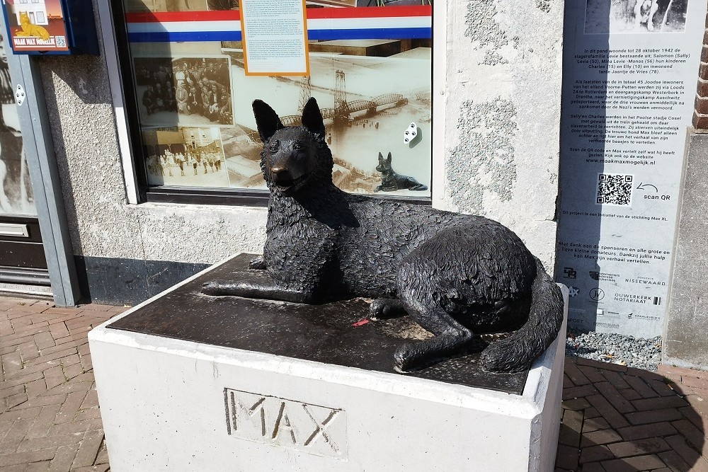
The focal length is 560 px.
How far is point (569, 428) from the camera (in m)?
3.252
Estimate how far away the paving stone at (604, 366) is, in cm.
391.8
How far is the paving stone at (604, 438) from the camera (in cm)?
315.6
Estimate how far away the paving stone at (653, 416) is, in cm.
332.2
